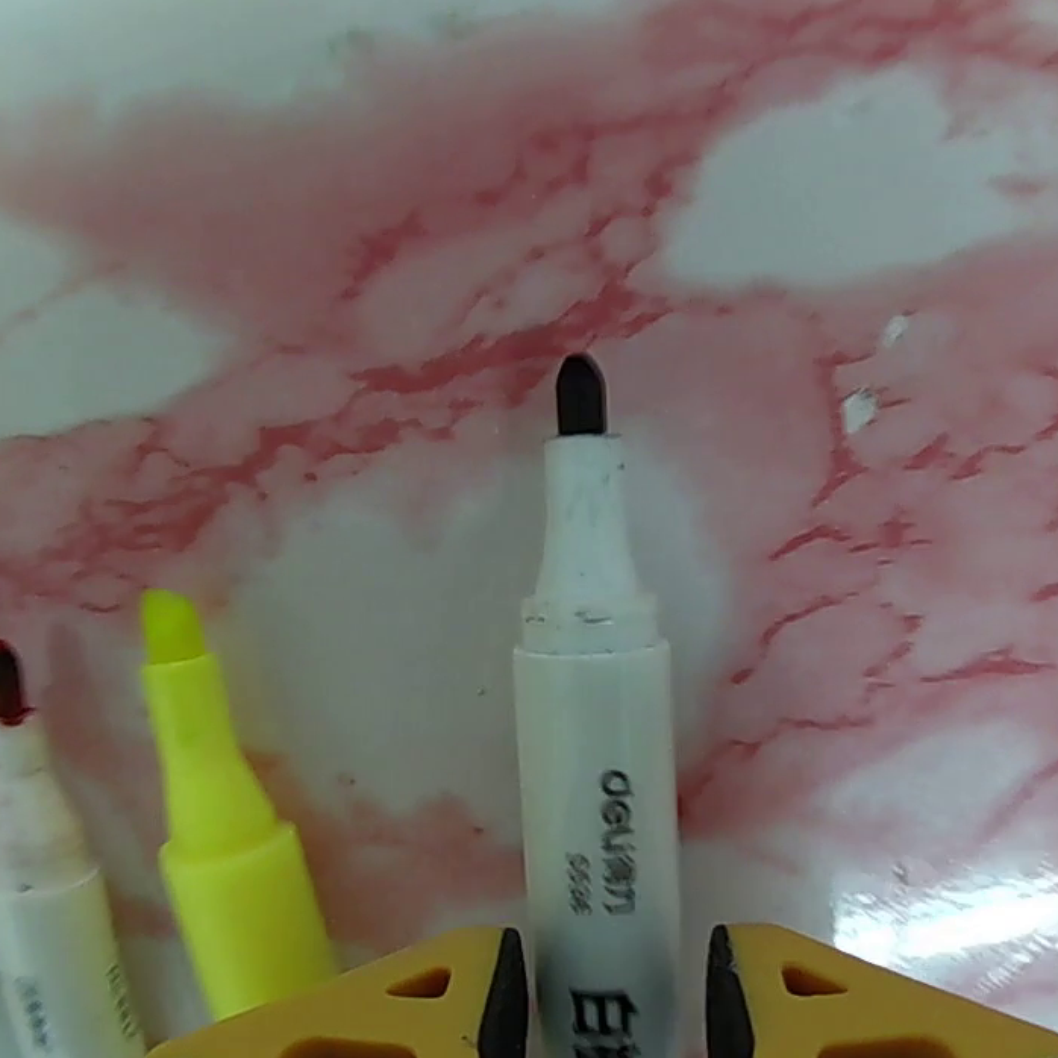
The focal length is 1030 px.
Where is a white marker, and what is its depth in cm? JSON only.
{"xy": [599, 741], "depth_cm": 8.8}
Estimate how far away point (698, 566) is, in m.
0.103
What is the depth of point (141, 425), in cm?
10.1
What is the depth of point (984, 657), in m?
0.105
